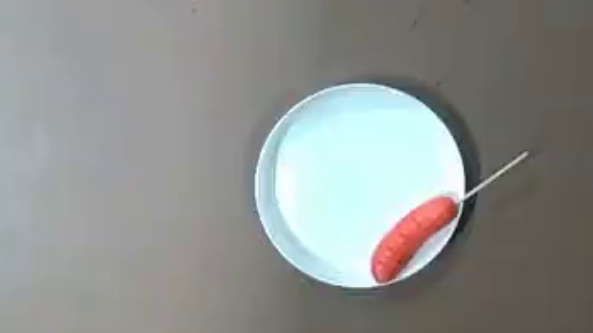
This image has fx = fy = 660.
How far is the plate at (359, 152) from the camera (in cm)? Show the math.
Real size ≈ 18.4 cm
Edges: (283, 255), (421, 100)
Size in the image = √((421 - 283)² + (255 - 100)²) = 208 px
Depth = focal length · real size / size in the image = 660 · 18.4 / 208 = 58.4 cm
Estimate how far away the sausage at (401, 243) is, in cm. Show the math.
Real size ≈ 9.5 cm
Edges: (372, 273), (449, 196)
Size in the image = √((449 - 372)² + (273 - 196)²) = 109 px
Depth = focal length · real size / size in the image = 660 · 9.5 / 109 = 57.5 cm
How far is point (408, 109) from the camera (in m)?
0.574
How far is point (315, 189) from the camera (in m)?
0.592
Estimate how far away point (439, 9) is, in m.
0.570
